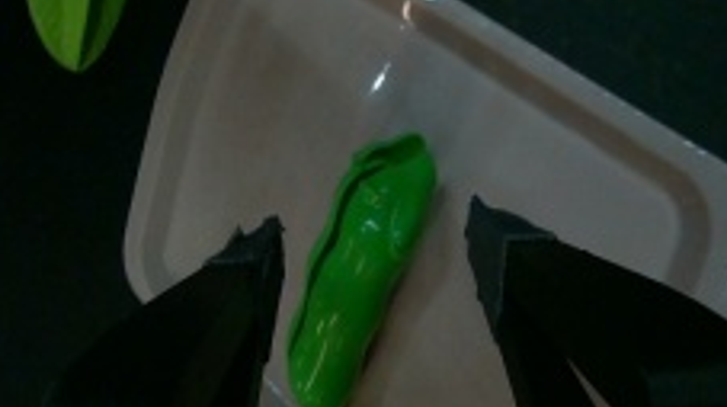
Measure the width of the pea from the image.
Approx. 3.2 centimeters.
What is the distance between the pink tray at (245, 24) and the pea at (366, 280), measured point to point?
Approx. 11.2 centimeters.
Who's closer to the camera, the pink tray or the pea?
The pea.
